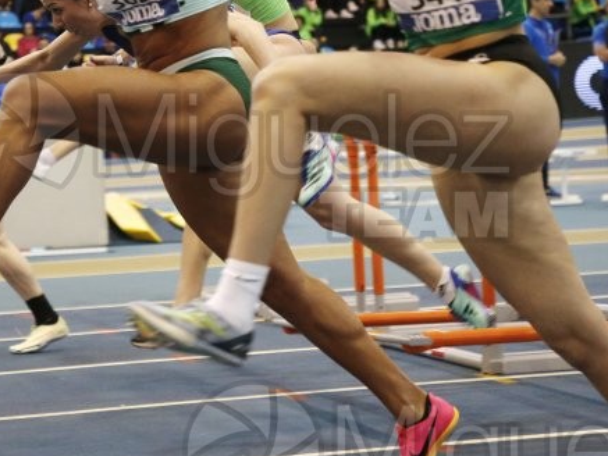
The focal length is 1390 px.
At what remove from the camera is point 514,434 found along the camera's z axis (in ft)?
17.5

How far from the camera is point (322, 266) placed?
10609mm

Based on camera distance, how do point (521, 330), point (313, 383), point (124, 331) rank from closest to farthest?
point (521, 330) < point (313, 383) < point (124, 331)

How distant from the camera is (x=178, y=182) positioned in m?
4.14

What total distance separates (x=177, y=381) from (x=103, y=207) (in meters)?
5.50

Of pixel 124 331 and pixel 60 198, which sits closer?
pixel 124 331

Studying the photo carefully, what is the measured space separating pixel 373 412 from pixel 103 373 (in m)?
1.69

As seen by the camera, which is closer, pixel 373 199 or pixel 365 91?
pixel 365 91

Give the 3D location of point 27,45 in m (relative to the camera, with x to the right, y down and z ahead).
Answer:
(-3.72, -2.45, 18.43)

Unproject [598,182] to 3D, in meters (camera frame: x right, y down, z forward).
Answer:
(3.31, -0.51, 15.81)

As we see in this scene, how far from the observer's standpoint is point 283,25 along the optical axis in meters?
6.62

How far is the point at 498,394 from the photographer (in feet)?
20.0

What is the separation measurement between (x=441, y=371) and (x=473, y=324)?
1.09 meters

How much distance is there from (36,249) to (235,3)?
5.93 m

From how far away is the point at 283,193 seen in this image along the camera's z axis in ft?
9.93

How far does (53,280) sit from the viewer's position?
1033cm

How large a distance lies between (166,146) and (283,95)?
921 mm

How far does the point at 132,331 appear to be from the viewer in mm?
8155

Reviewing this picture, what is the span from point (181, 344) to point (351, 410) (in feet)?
9.64

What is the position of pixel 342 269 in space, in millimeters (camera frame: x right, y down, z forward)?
(289, 305, 10422)

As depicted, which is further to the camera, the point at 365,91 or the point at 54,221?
the point at 54,221

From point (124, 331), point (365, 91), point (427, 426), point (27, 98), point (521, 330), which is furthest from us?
point (124, 331)

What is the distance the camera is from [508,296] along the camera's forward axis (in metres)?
3.51
